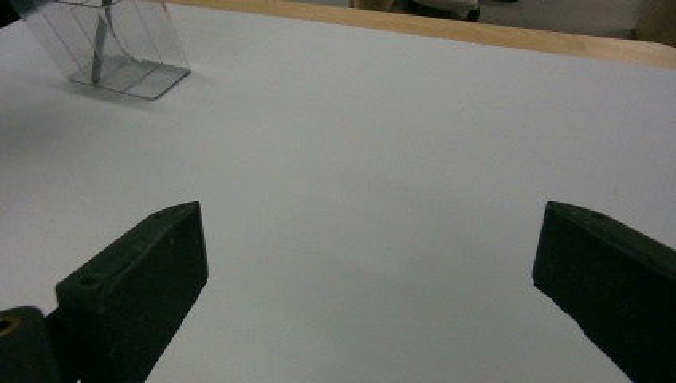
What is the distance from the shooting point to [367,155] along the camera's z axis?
265 millimetres

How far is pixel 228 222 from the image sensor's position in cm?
23.1

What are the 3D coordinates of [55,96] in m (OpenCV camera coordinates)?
(-0.286, -0.095, 0.347)

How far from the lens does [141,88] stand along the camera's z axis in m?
0.325

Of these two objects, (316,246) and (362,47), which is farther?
(362,47)

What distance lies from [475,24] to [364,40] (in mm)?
161

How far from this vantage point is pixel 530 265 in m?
0.198

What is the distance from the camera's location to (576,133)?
26.7 cm

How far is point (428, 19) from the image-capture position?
451mm

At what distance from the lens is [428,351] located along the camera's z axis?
17.1 cm

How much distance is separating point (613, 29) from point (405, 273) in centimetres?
197.7

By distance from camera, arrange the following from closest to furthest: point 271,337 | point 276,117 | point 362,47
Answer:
point 271,337 → point 276,117 → point 362,47

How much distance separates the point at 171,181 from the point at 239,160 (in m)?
0.053

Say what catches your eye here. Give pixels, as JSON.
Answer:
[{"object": "clear holder", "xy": [112, 42]}]

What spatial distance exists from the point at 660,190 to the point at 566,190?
2.33 inches

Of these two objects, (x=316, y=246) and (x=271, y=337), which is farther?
(x=316, y=246)

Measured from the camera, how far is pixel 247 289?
0.199 meters

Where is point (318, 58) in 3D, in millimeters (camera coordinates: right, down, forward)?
(-20, -139, 364)
